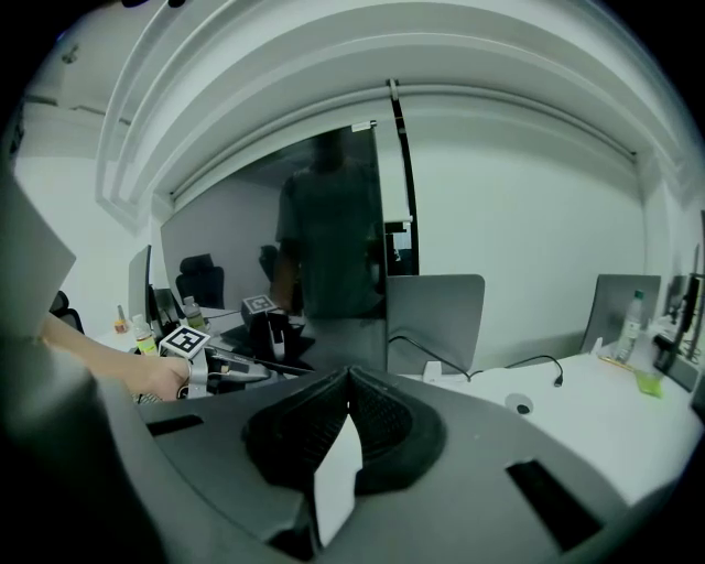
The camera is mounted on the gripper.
**How far back from the lens is the point at [305, 221]? Give it in m.**
0.195

**Give me the depth of the point at [305, 149]. Give it in m.**
0.173

**What distance is the point at [393, 208] from the camera at? Give it in m.**
0.547

